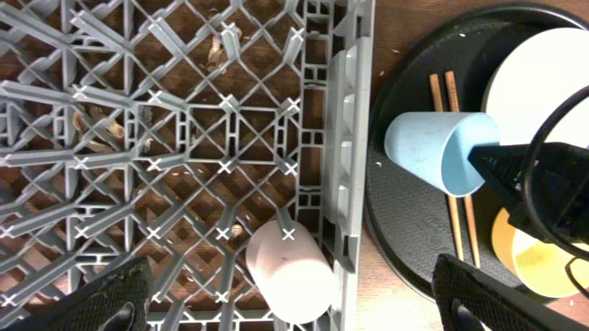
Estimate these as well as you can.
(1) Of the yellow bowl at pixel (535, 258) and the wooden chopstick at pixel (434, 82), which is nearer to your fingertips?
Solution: The wooden chopstick.
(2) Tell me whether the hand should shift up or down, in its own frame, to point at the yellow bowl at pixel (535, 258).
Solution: Down.
